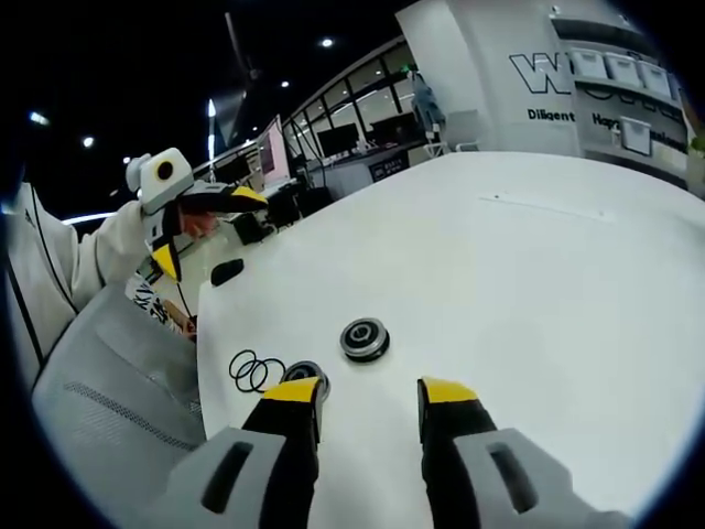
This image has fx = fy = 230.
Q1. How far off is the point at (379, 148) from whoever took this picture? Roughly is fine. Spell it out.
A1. Two hundred twenty-four centimetres.

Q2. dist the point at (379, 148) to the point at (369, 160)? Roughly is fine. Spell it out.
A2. Thirty-five centimetres.

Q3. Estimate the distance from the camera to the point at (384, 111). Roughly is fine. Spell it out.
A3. Three hundred twenty-seven centimetres.

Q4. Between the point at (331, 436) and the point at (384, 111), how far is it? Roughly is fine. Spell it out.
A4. Four hundred twenty-one centimetres.

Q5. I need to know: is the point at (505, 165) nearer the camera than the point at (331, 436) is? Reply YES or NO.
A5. NO.

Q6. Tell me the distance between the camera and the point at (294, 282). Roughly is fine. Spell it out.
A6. Thirty-six centimetres.

